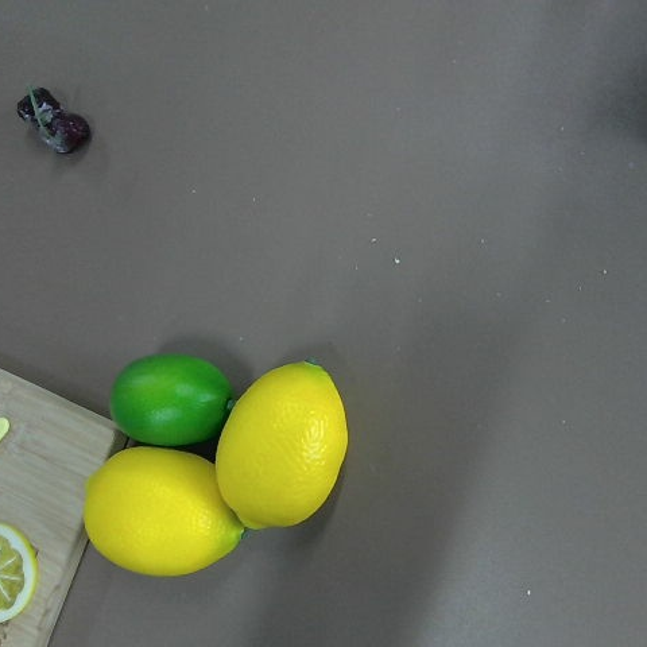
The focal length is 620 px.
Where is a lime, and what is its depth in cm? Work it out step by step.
Pixel: (170, 401)
Endpoints: (111, 400), (231, 400)
Size in pixels = 231 - 111 = 120 px
Real size: about 6.5 cm
Distance = focal length * real size / size in pixels = 620 * 6.5 / 120 = 33.6 cm
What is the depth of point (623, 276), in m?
0.35
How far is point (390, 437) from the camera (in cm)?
36.3
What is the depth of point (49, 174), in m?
0.42
